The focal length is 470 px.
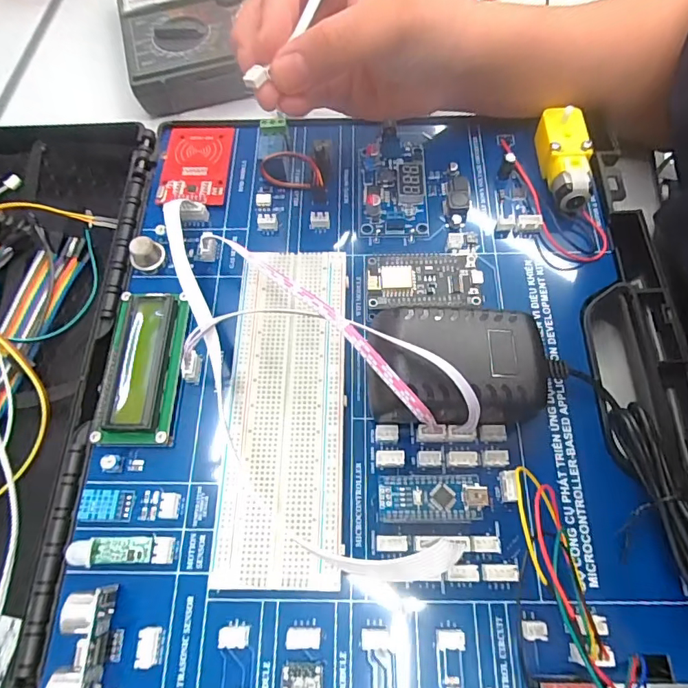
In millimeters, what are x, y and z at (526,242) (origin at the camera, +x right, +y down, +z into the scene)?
(105, -58, 269)

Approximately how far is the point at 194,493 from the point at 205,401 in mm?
45

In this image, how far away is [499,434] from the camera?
0.22m

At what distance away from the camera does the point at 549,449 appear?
8.71 inches

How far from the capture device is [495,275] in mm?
258

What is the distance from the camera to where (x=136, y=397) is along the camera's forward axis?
0.23 m

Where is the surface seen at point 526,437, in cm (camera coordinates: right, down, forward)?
(8.8, 4.5, 22.5)

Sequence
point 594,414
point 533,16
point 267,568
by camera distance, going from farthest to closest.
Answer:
point 533,16, point 594,414, point 267,568

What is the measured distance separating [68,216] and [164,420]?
0.16 meters

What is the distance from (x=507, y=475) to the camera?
213mm

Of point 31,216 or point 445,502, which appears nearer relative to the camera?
point 445,502

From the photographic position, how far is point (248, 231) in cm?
27.8

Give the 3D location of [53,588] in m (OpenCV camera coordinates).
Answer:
(-0.124, 0.105, 0.202)

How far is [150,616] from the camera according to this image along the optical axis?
7.79 inches

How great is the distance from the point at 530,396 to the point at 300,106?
0.16 metres

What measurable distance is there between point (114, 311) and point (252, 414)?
10.0cm

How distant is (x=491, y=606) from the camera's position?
0.20 metres

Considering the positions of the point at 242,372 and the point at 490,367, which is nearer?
the point at 490,367

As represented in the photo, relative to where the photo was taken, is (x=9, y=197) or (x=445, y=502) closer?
(x=445, y=502)

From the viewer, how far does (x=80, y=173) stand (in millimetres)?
320

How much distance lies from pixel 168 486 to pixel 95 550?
0.121 feet

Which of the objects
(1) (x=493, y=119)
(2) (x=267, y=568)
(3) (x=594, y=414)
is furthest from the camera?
(1) (x=493, y=119)

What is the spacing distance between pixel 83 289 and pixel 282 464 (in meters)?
0.18
